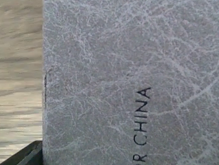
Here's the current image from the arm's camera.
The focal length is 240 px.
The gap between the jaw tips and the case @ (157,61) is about 43 mm.
